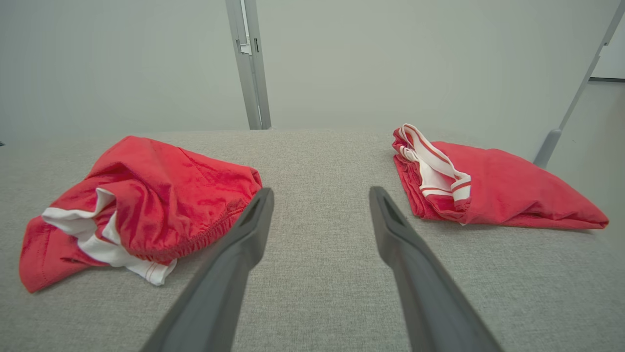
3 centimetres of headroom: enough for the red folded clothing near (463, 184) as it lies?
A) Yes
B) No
B
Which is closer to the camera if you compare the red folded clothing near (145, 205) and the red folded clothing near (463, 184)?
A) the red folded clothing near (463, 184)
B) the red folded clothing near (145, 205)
B
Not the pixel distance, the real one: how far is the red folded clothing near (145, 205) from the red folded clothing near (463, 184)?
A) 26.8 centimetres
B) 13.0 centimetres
A
